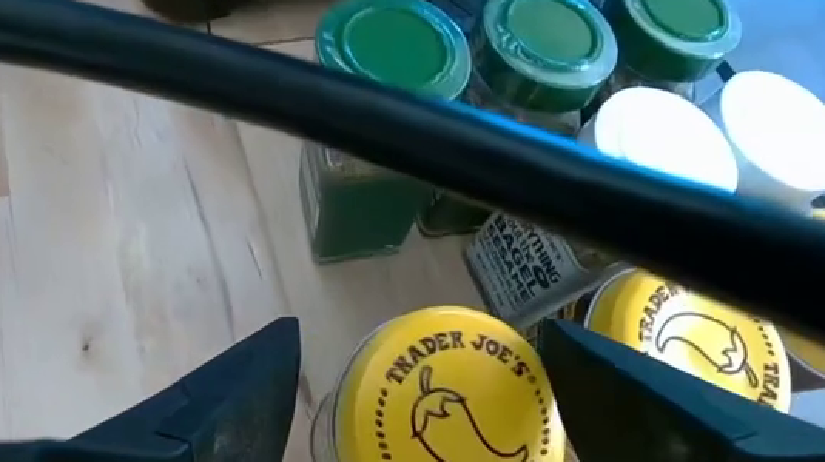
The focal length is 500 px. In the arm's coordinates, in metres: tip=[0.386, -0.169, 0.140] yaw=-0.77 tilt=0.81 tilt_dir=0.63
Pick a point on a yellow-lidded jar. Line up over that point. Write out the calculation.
Yellow-lidded jar: at (469, 425)
Going straight down, the gripper lands at: (422, 337)
Gap right in the picture ≈ 0.007 m
Gap up in the picture ≈ -0.018 m
Picture right, in the arm's axes = (cos(yaw), sin(yaw)) = (cos(-0.77), sin(-0.77)) = (0.718, -0.696)
Picture up, in the arm's axes = (-sin(yaw), cos(yaw)) = (0.696, 0.718)
Move = gap right × picture right + gap up × picture up = 0.007 × (0.718, -0.696) + (-0.018) × (0.696, 0.718) = (-0.008, -0.018) m
Goal = tip + move = (0.386, -0.169) + (-0.008, -0.018) = (0.378, -0.187) m
Length of the move = √((-0.008)² + (-0.018)²) = 0.01970 m
Lined up before the move (within 0.02 m)? 0.01970 < 0.02, so yes
